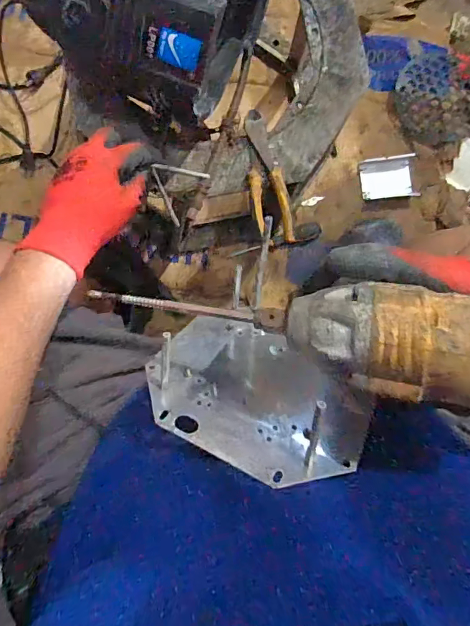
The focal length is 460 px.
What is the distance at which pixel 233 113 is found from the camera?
1.837 feet

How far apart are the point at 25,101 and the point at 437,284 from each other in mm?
868

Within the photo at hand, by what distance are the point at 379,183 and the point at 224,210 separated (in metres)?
0.34

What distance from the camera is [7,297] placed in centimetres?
35.9

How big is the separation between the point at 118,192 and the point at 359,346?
28.3 cm

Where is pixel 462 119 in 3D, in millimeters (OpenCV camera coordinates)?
(463, -405, 881)

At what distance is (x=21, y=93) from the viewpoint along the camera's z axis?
80.9 cm

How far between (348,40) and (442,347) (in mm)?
497

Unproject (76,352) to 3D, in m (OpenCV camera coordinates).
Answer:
(-0.154, 0.028, 0.454)

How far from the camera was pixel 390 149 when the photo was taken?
3.016ft

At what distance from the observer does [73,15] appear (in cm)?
35.8

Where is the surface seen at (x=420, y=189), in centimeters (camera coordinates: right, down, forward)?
(38.5, -27.4, 93.2)

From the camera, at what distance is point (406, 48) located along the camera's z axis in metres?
0.83

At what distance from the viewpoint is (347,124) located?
2.990 ft

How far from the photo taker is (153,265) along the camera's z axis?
0.90 m

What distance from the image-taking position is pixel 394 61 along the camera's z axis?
841 mm

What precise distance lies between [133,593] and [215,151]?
443 mm
